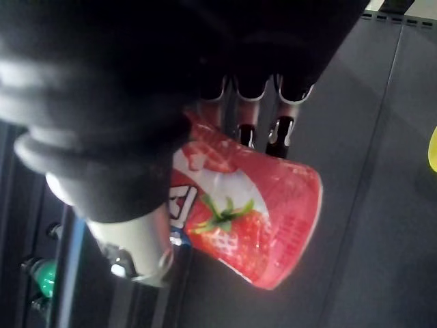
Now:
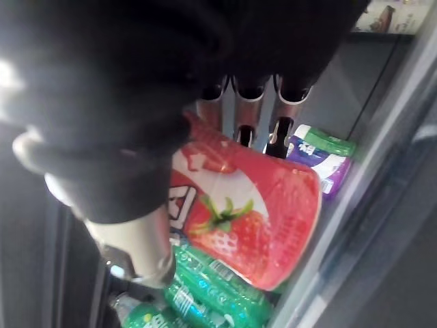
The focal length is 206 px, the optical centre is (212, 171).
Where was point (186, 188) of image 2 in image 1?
moved
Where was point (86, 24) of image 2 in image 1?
on the gripper
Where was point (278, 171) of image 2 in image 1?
moved
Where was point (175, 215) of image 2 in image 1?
moved
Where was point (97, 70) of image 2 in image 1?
on the gripper
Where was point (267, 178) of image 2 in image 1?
moved
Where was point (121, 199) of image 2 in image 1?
on the gripper
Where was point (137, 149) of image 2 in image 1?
on the gripper
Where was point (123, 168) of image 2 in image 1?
on the gripper
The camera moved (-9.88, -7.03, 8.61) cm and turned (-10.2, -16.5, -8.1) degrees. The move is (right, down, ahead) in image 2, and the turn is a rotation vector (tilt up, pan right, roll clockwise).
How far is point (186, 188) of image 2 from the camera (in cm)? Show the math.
In image 1: it moved, so can't triangulate
Depth by eye ≈ 8.8 cm
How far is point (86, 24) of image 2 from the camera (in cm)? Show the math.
In image 1: it moves with the camera, so can't triangulate
Depth by eye ≈ 3.7 cm
